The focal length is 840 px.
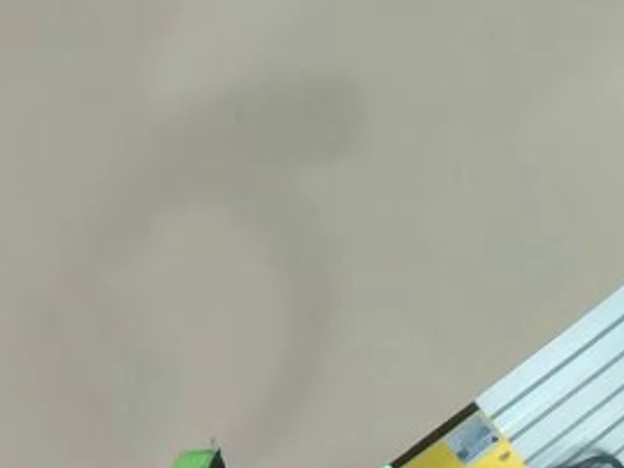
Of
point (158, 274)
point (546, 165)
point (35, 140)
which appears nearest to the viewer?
point (35, 140)

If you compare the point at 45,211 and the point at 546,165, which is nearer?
the point at 45,211

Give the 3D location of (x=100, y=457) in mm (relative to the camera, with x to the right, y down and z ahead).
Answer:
(-92, 94, 344)

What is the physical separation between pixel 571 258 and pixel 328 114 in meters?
0.141

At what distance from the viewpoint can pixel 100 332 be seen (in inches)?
12.70

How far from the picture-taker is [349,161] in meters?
0.325

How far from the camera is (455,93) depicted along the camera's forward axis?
32.7 centimetres

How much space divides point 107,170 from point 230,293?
71mm

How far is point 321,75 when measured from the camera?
1.013ft

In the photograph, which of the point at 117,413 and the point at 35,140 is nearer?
the point at 35,140

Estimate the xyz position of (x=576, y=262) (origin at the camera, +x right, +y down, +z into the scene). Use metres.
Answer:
(0.122, 0.014, 0.377)

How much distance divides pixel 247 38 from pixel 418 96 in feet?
0.238

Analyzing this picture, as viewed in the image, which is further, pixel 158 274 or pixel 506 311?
pixel 506 311

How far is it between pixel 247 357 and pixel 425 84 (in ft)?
0.435

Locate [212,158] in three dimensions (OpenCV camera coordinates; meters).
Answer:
(-0.037, -0.027, 0.309)

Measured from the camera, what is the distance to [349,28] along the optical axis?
0.305m

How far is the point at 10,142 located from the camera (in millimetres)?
285

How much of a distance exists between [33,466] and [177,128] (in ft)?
0.513

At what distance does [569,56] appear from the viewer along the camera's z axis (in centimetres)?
33.5

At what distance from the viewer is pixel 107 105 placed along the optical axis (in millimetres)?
291

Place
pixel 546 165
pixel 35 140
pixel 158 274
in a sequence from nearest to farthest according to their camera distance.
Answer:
pixel 35 140
pixel 158 274
pixel 546 165

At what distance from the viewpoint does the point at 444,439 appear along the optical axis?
1.754 feet

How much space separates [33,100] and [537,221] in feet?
0.711
